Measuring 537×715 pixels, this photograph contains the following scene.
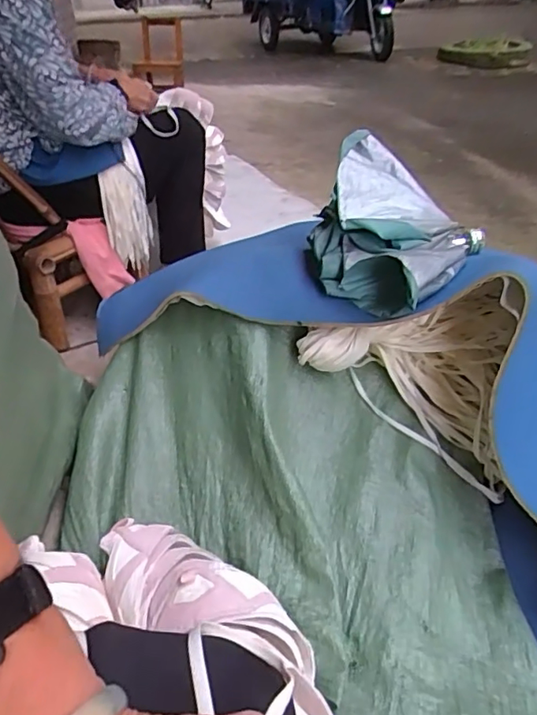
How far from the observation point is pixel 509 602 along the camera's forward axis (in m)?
0.711

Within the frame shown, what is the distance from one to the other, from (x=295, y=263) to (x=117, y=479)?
0.430 meters

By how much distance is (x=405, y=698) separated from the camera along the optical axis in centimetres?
60.5

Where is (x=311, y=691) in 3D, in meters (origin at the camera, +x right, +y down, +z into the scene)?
(0.041, 0.325, 0.538)

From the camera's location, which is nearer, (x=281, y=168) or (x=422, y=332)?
(x=422, y=332)

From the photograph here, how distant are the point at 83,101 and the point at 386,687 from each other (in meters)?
0.993

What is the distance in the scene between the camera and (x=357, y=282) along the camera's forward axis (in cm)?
75.4

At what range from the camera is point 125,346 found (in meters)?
0.893

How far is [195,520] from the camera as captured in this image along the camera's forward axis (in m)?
0.774

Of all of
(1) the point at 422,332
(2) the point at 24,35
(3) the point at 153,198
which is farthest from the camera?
(3) the point at 153,198

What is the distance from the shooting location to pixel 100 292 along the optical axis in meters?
1.239

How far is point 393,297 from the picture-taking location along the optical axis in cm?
76.5

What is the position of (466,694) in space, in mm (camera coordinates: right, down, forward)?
(221, 377, 619)

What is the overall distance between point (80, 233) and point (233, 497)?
0.687 meters

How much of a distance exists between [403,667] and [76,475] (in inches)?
19.71

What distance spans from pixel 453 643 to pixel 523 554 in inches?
6.68

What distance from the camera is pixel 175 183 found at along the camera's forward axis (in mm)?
1226

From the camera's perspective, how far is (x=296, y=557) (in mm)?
708

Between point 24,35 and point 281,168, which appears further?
point 281,168

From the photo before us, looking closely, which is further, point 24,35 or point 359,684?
point 24,35

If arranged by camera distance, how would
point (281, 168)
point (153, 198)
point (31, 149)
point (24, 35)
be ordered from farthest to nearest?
point (281, 168) > point (153, 198) > point (31, 149) > point (24, 35)

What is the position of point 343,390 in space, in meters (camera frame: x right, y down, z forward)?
(0.113, 0.050, 0.833)

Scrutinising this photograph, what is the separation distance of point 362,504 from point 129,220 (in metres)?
0.770
